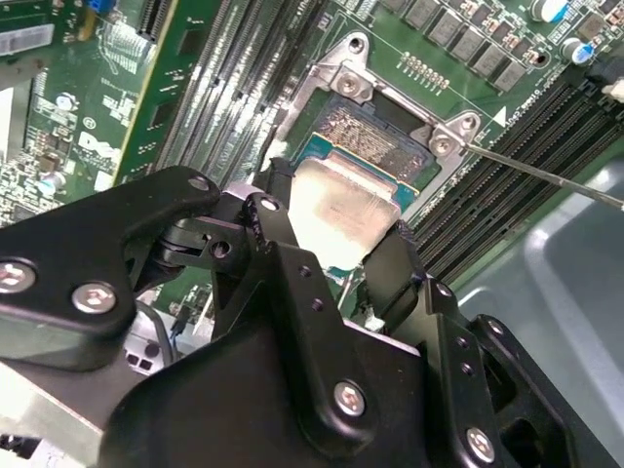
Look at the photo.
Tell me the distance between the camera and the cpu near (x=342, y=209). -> roughly 0.142 m
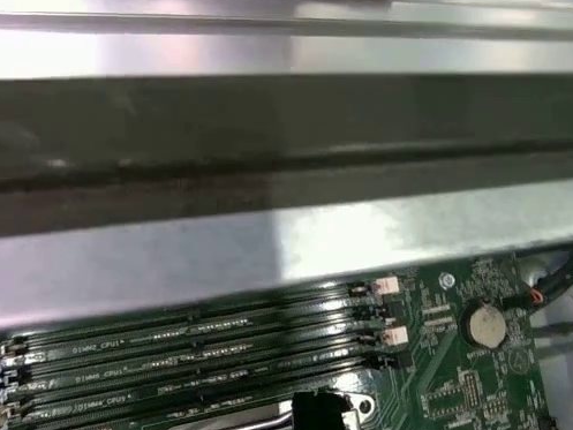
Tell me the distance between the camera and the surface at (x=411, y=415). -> roughly 0.196 m
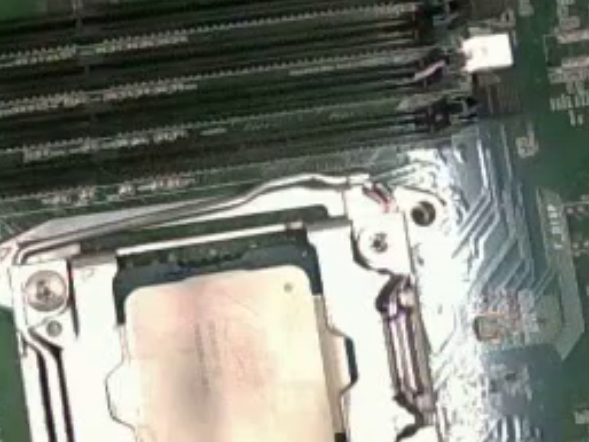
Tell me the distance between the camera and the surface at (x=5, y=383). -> roughly 0.180 m
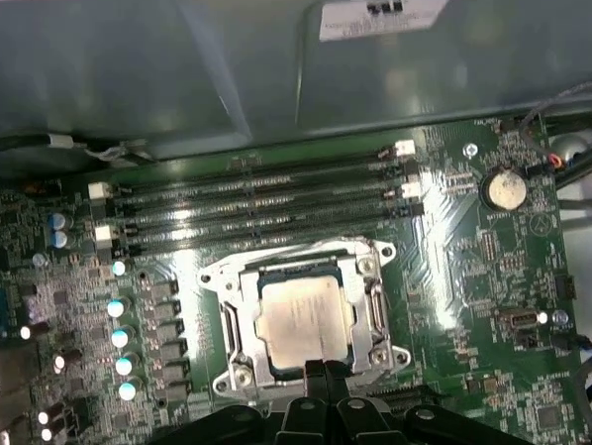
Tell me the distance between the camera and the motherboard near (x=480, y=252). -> roughly 0.205 m
